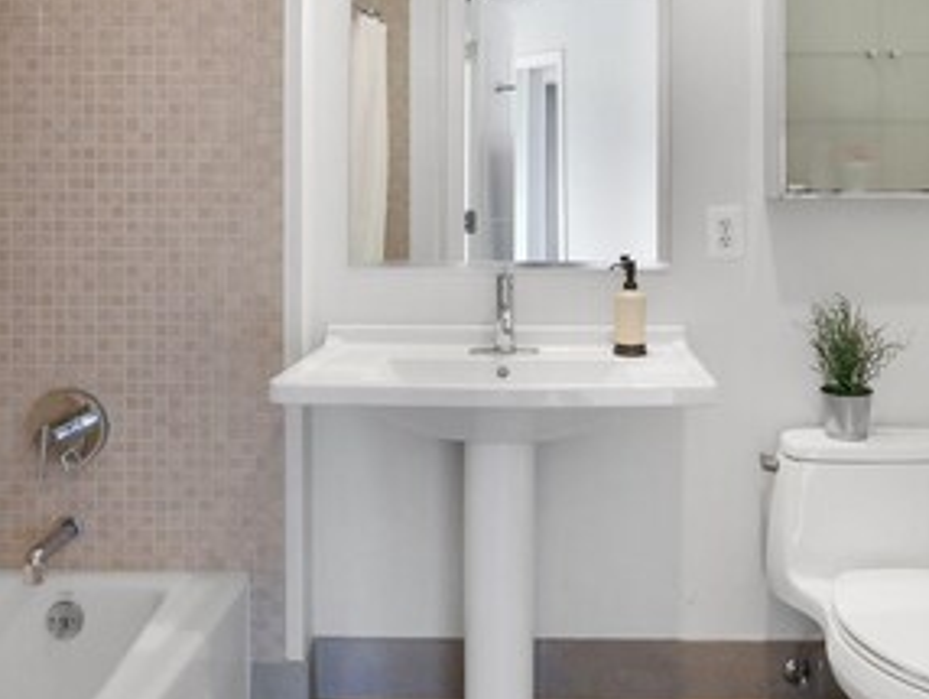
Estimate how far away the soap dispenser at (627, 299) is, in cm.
214.8
